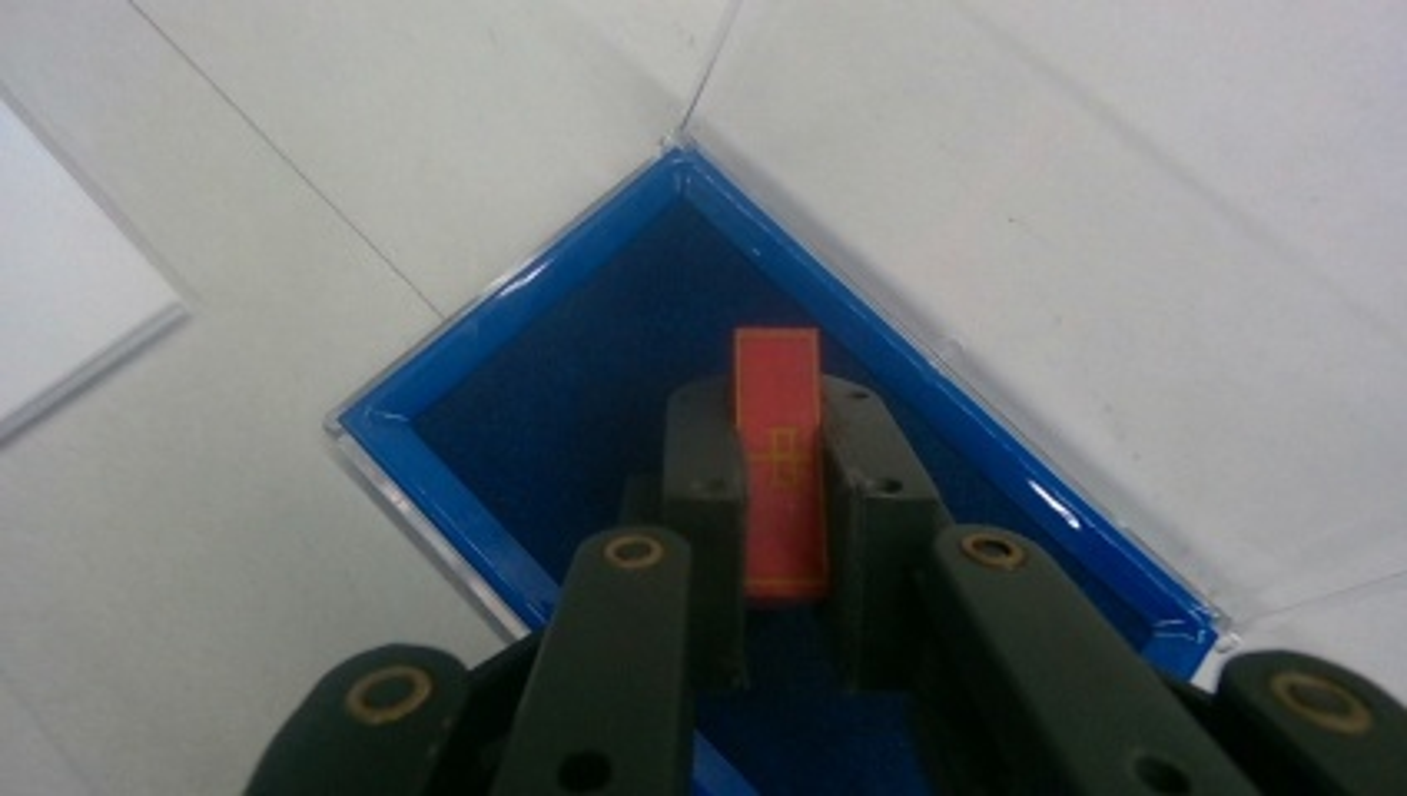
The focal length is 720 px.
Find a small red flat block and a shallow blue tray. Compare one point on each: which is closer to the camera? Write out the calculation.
Small red flat block: at (781, 475), depth ≈ 8.9 cm
Shallow blue tray: at (499, 449), depth ≈ 12.1 cm
Depths: 8.9 < 12.1
Answer: small red flat block
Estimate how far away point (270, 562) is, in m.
0.126
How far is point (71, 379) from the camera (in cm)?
13.0
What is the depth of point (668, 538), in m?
0.073
